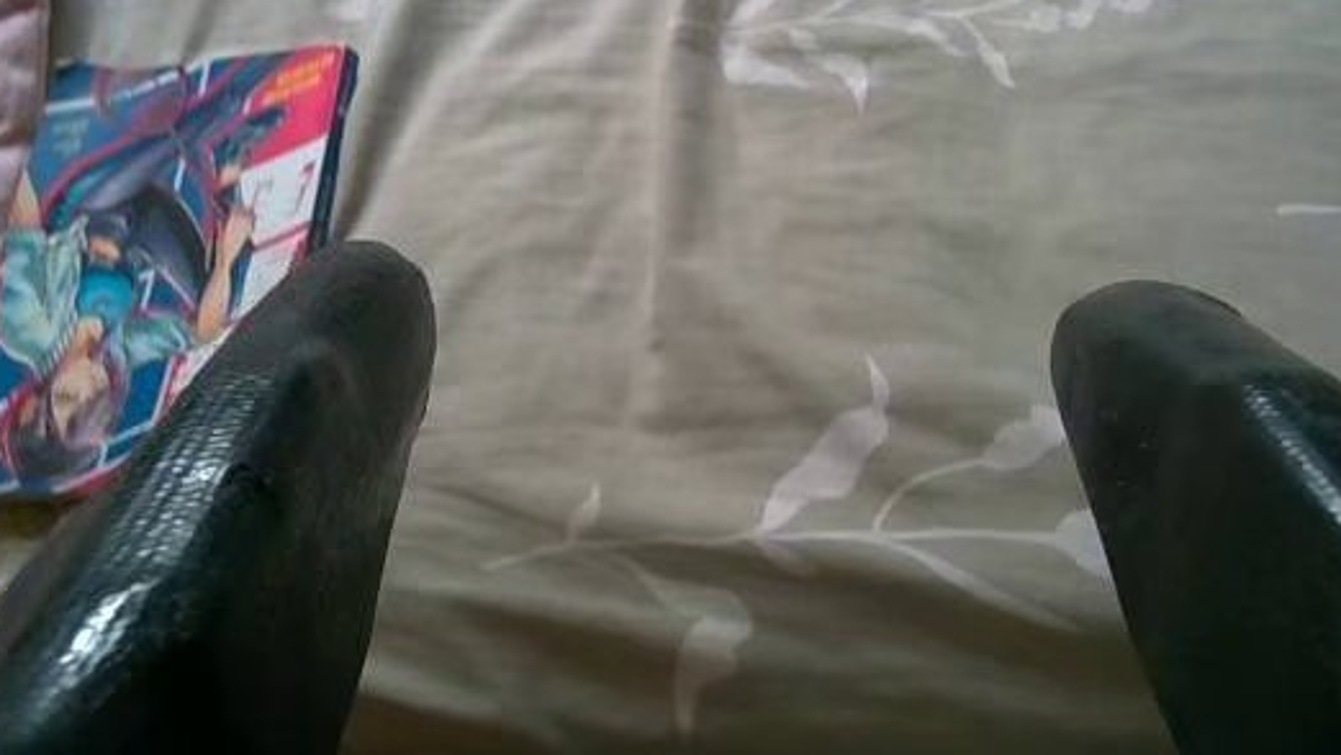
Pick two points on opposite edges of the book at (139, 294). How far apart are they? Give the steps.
Actual size ≈ 20.8 cm
Endpoints: (66, 494), (225, 61)
Apparent size = √((225 - 66)² + (494 - 61)²) = 461 px
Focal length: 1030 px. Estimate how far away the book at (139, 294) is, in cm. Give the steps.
Distance from the camera = focal length · actual size / apparent size = 1030 · 20.8 / 461 = 46.5 cm
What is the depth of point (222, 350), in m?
0.078
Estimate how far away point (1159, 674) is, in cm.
8.3
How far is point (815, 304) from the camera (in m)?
0.378
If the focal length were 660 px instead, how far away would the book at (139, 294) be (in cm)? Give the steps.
Distance from the camera = focal length · actual size / apparent size = 660 · 20.8 / 461 = 29.8 cm
